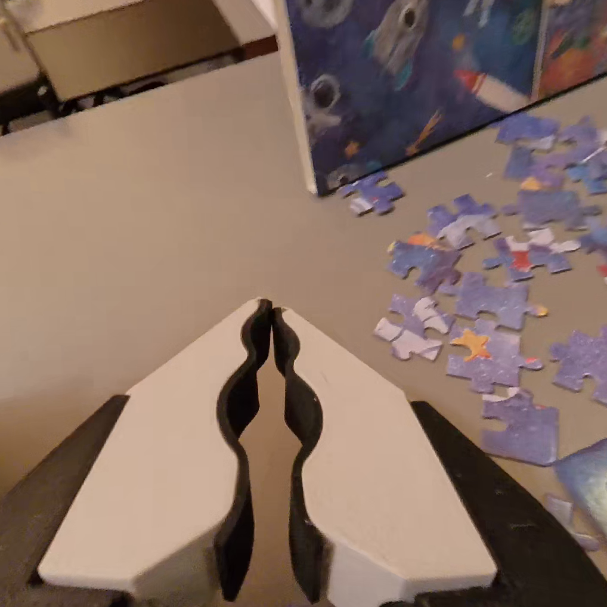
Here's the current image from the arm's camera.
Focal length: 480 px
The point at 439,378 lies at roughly 21.9 cm from the camera.
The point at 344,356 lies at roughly 11.0 cm from the camera.
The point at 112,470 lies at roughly 7.6 cm from the camera.
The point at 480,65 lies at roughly 28.7 cm from the camera.
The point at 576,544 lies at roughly 6.7 cm from the camera.
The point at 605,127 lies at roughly 30.8 cm from the camera.
